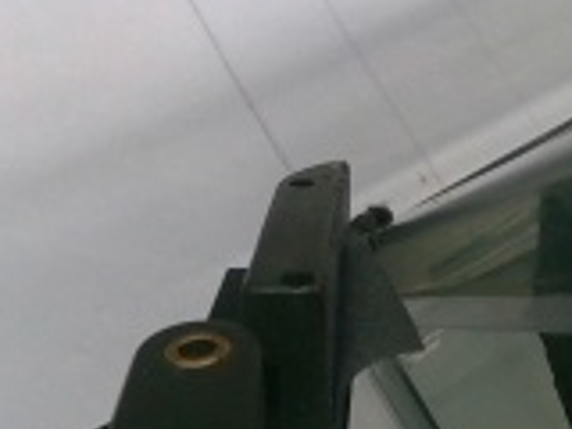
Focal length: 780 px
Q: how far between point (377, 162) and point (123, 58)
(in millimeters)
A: 66
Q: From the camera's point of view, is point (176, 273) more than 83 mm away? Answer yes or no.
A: Yes
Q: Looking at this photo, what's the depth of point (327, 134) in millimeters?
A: 188
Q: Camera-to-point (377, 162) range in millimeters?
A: 185
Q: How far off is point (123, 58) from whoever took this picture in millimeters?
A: 192
